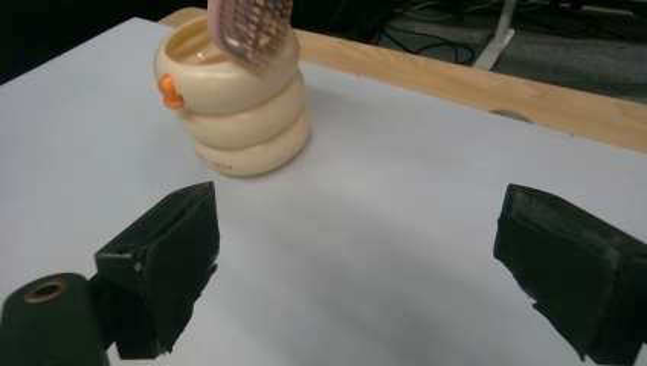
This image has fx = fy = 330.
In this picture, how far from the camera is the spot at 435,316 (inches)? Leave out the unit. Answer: 7.5
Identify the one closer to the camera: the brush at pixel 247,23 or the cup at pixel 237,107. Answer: brush
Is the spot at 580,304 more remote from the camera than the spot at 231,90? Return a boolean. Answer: false
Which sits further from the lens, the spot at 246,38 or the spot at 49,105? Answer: spot at 49,105
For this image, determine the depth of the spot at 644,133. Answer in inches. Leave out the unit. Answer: 11.1
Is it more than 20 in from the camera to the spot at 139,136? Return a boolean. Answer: false
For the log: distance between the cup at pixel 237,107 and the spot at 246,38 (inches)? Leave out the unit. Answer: 1.8
